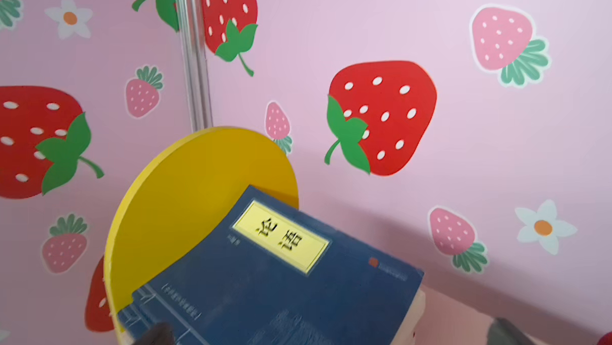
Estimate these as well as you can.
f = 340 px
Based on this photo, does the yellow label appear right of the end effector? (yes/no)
No

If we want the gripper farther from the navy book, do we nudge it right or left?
Right

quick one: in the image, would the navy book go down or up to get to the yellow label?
Up

